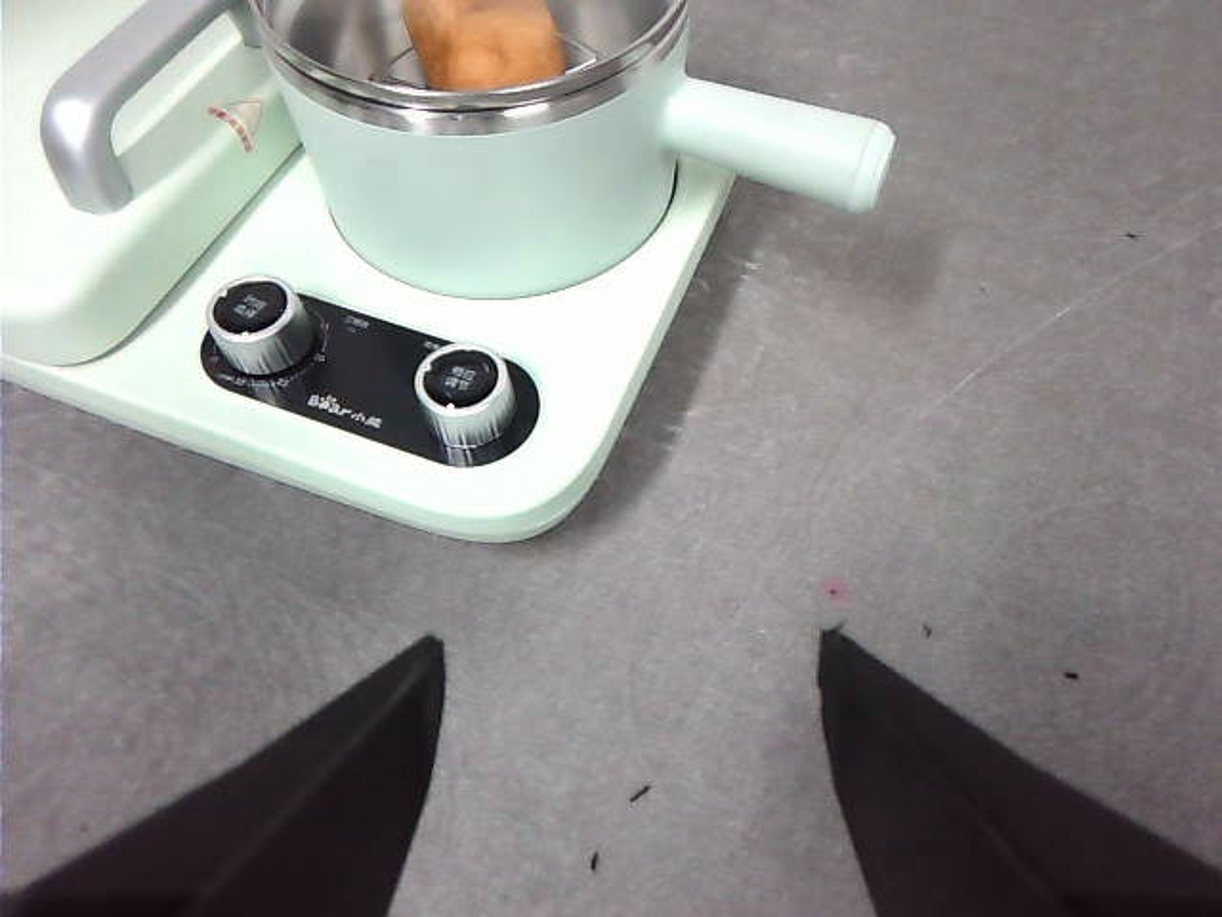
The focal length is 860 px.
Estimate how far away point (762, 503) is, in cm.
36.3
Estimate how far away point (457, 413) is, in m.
0.296
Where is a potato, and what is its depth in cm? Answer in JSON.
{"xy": [482, 39], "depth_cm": 30.6}
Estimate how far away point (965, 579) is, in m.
0.345
